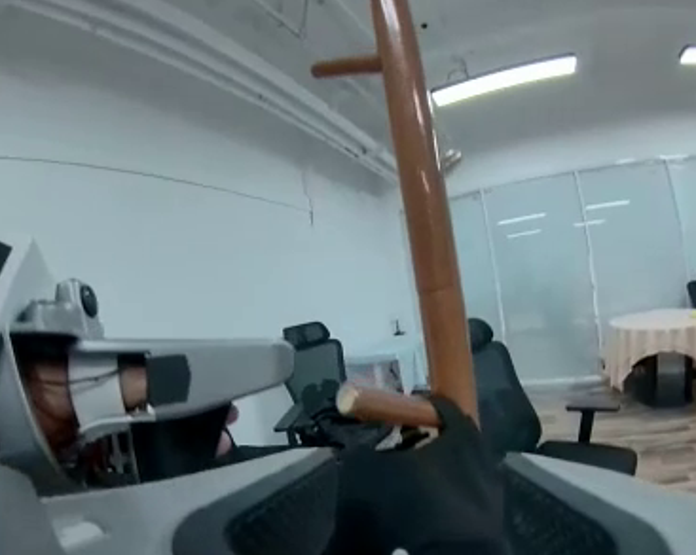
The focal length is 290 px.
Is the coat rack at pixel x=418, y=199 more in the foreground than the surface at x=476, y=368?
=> Yes.
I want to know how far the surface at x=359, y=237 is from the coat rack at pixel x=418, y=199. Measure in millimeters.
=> About 2991 millimeters, straight-line.
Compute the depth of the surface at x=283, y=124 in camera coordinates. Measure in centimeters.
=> It's roughly 247.9 centimeters from the lens.
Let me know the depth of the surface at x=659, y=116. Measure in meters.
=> Approximately 1.751 meters.
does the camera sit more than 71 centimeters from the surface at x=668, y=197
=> Yes.
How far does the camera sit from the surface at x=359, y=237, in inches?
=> It's 123.7 inches away.
